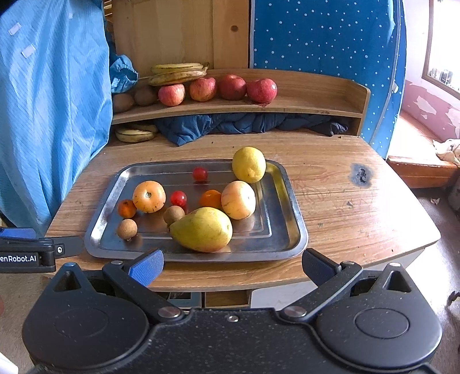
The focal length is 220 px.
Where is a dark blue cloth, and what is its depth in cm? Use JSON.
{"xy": [181, 130], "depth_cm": 44.9}
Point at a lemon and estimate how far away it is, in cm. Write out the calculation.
Location: (248, 162)
Endpoints: (232, 164), (266, 164)
Span in the image = 266 - 232 = 34 px
Actual span ≈ 5.2 cm
Depth = focal length * actual span / span in the image = 220 * 5.2 / 34 = 33.6 cm
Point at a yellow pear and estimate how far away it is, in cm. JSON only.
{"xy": [205, 230], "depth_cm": 22.5}
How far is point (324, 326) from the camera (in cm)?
4.7
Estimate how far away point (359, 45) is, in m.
0.399
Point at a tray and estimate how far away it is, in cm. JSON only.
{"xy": [275, 233], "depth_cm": 27.8}
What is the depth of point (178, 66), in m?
0.412
